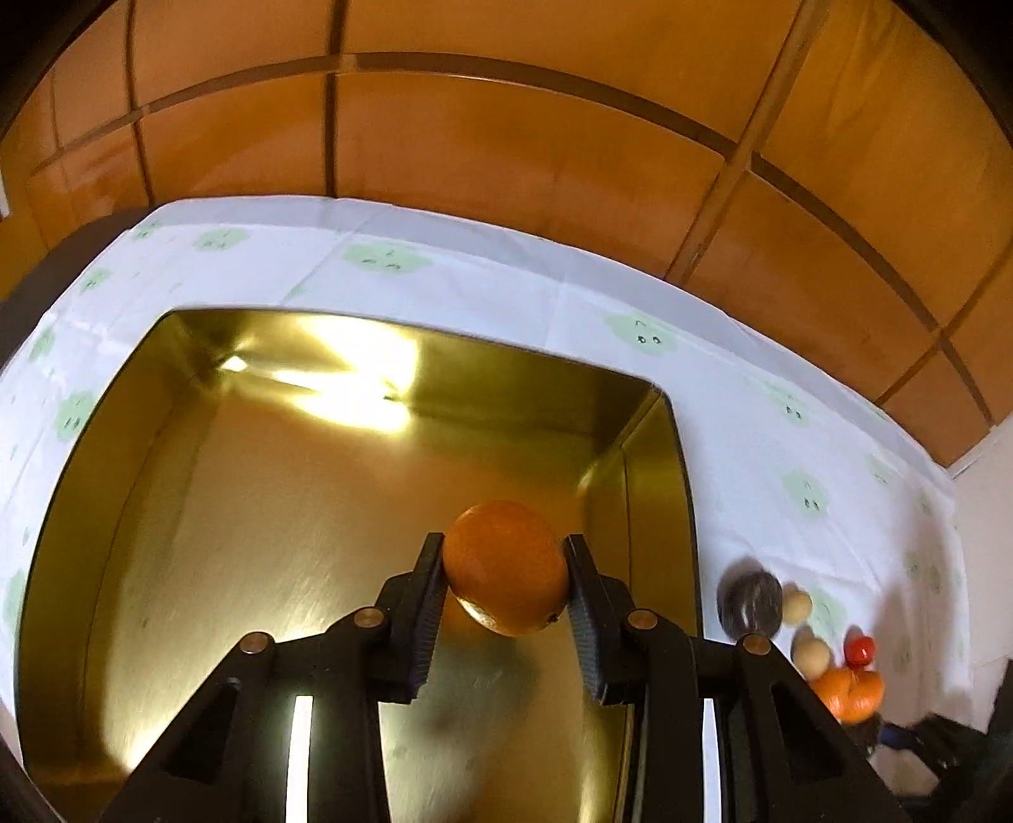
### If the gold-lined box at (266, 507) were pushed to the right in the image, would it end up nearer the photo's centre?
Yes

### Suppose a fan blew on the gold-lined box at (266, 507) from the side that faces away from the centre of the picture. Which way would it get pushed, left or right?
Right

